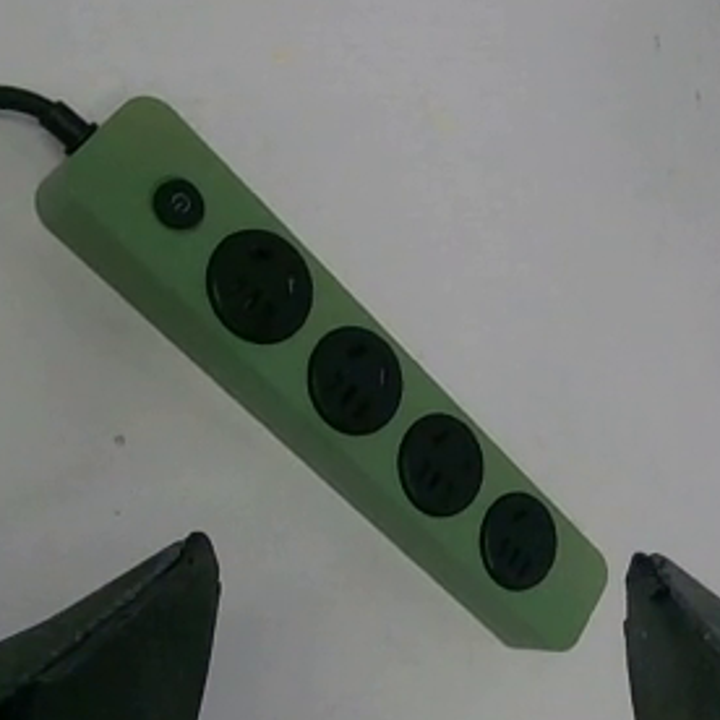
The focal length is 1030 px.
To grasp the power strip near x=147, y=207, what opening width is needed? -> 5.1 centimetres
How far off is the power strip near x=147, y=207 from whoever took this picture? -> 30.6 centimetres
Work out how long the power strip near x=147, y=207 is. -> 24.5 centimetres
